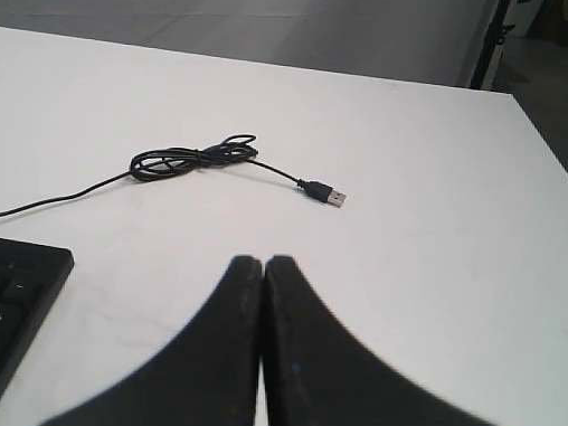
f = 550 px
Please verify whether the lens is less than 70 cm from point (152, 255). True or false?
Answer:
true
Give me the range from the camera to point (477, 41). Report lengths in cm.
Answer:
approximately 106.7 cm
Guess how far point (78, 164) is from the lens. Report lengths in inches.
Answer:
approximately 16.7 in
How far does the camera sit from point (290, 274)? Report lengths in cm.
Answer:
approximately 10.7 cm
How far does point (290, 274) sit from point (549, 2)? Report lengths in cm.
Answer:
approximately 313.6 cm
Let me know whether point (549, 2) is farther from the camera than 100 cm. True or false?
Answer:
true
